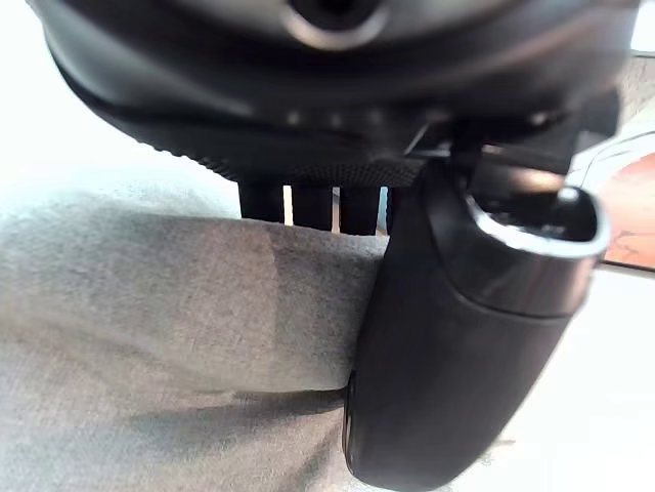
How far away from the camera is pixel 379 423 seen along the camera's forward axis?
0.232ft

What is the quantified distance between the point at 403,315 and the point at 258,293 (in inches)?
1.25

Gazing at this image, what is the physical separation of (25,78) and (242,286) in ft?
0.52

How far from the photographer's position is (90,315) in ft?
0.23

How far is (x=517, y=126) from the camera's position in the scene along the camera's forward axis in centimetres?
5.0

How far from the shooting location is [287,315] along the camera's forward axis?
0.07 metres

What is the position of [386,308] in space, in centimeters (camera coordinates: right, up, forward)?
(1.0, -0.9, 6.4)

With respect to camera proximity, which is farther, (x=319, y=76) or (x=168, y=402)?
(x=168, y=402)

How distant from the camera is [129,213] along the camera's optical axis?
76 millimetres

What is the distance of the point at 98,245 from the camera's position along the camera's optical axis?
0.07 metres

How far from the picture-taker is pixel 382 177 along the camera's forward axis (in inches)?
2.72

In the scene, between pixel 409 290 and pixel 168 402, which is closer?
pixel 409 290

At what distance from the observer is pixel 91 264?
0.234 ft

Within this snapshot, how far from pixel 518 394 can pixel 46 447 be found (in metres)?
0.11

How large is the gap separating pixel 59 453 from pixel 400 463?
86 millimetres

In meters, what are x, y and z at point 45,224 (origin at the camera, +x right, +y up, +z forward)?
(-0.070, 0.009, 0.072)

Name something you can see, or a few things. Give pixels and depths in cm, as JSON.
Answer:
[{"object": "fabric", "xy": [174, 309], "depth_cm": 7.1}]

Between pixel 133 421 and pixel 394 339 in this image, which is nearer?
pixel 394 339
